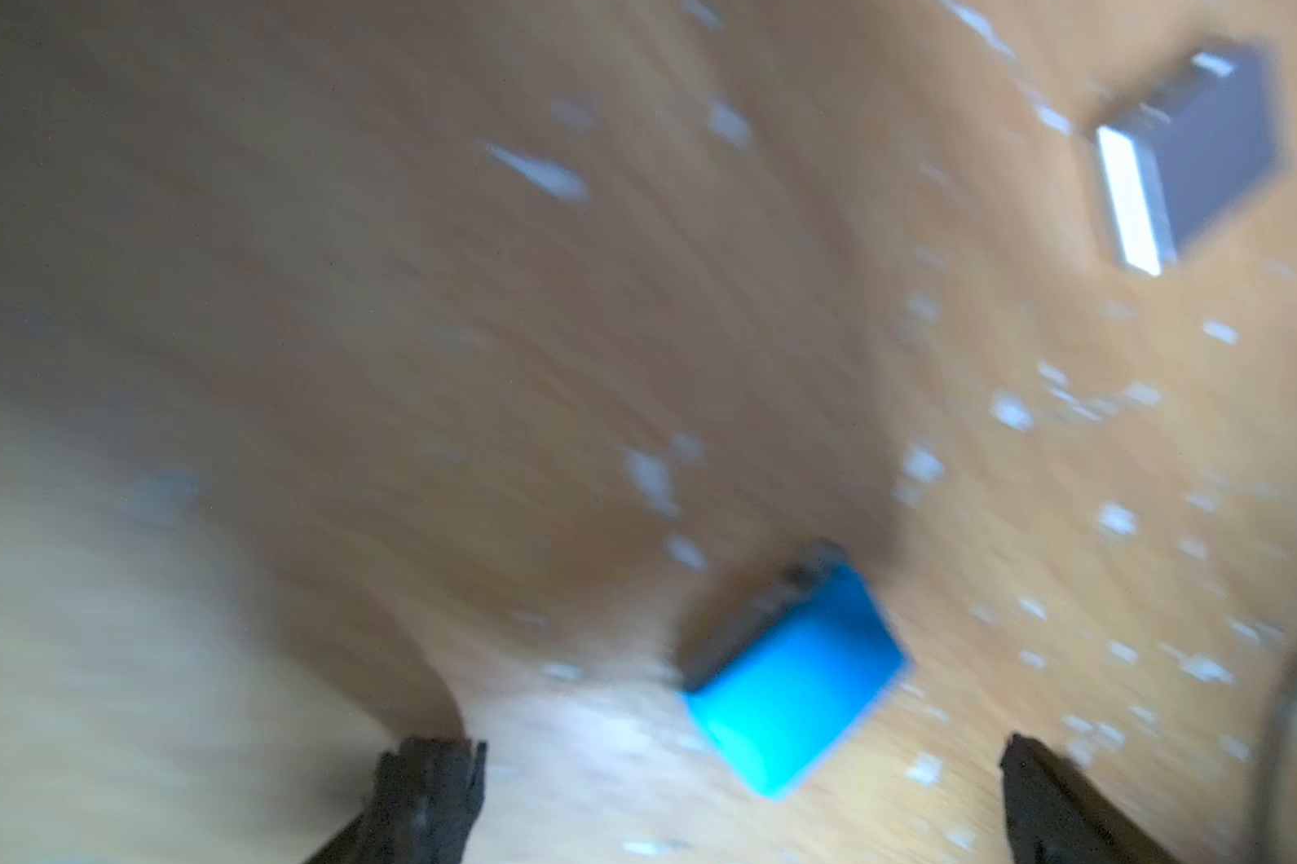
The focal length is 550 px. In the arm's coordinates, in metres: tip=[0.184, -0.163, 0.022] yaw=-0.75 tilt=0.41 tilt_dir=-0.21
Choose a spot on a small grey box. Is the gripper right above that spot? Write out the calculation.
Small grey box: pixel (1188, 152)
Where the gripper would land: (710, 730)
Offset right in the picture ~ 0.103 m
Offset up in the picture ~ 0.100 m
Picture right, in the arm's axes = (cos(yaw), sin(yaw)) = (cos(-0.75), sin(-0.75)) = (0.732, -0.682)
Picture up, in the arm's axes = (-sin(yaw), cos(yaw)) = (0.682, 0.732)
Move = offset right * picture right + offset up * picture up = 0.103 * (0.732, -0.682) + 0.100 * (0.682, 0.732) = (0.144, 0.003) m
Target = tip + move = (0.184, -0.163) + (0.144, 0.003) = (0.328, -0.160) m
Distance to move = sqrt(0.144**2 + 0.003**2) = 0.144 m
Lined up (within 0.02 m)? 0.144 >= 0.02, so no
